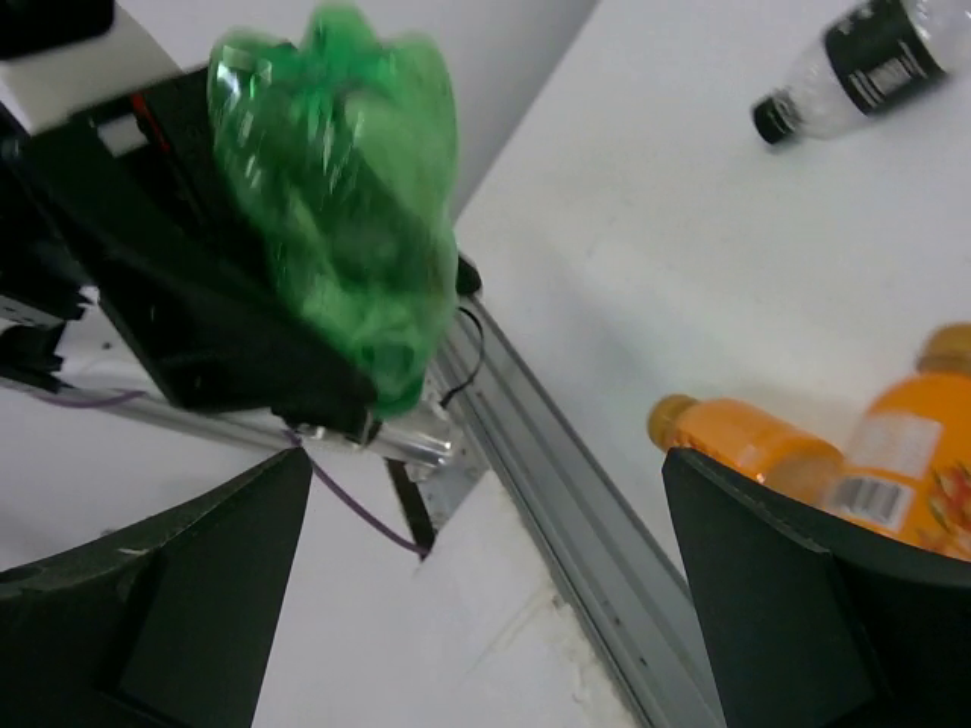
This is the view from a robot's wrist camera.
Operator: Pushing a blind up over this picture from the bottom, which disappears first: the black cap near [774, 128] or the orange bottle near [901, 486]?
Robot: The orange bottle.
Operator: Which side of the image centre has room free of the orange bottle near [901, 486], right or left?
Robot: Left.
